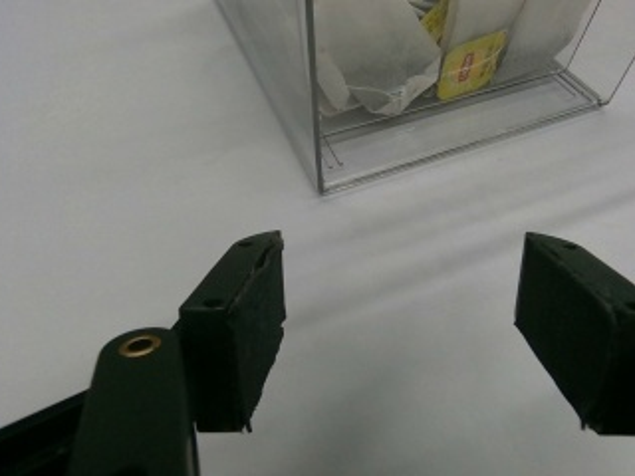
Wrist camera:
1. From where the camera sits, does pixel (x=503, y=205) lie nearer than pixel (x=205, y=40)? (yes/no)
yes
2. Which is the more faraway one, pixel (x=159, y=68) or pixel (x=471, y=409)?
Pixel (x=159, y=68), it's more distant.
3. What distance separates the box @ (x=435, y=90) from the camera?
Maybe 19.0 centimeters.
